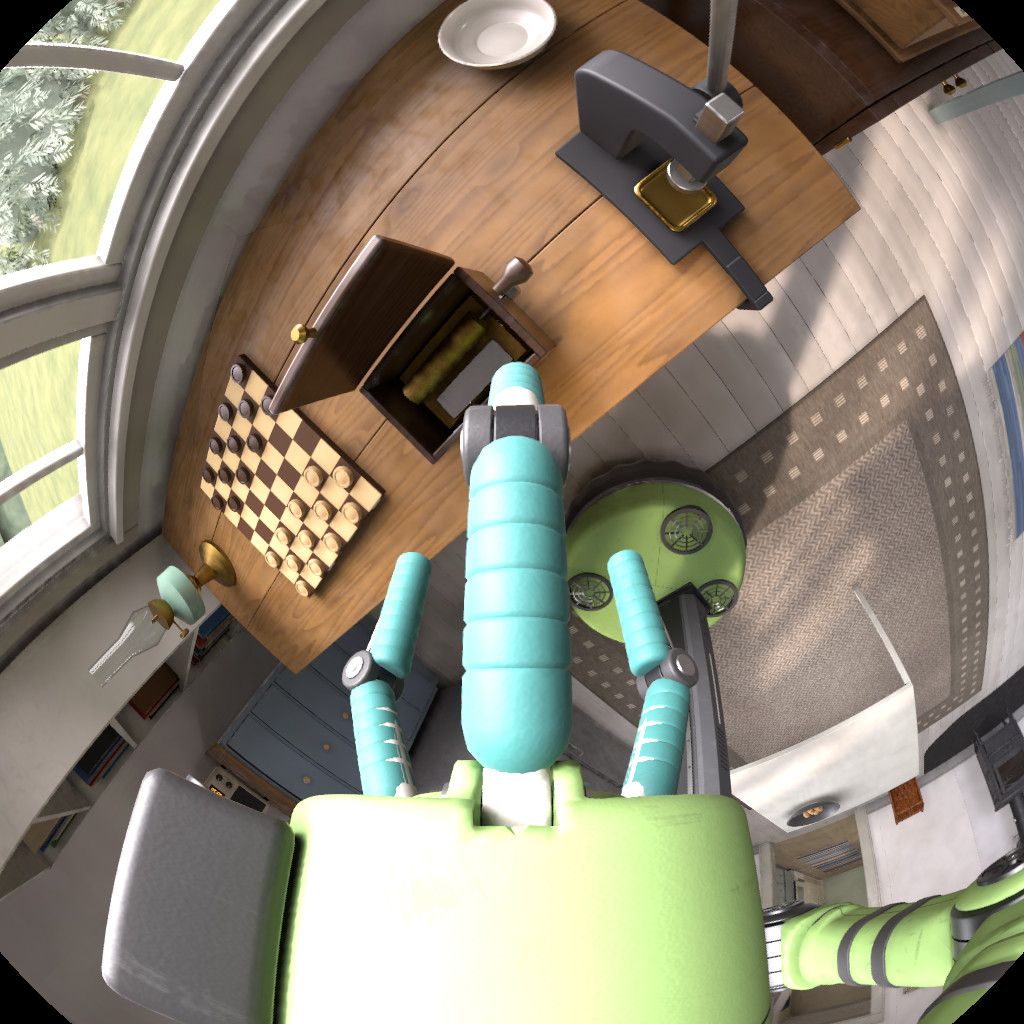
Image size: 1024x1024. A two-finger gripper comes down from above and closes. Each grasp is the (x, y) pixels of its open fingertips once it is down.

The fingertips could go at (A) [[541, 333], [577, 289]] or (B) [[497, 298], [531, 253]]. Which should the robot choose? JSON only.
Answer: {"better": "B", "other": "misses"}

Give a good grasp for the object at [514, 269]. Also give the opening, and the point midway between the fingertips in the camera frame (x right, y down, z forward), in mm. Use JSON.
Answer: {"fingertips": [[512, 243], [518, 313]], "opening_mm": 64, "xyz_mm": [3, -200, 310]}

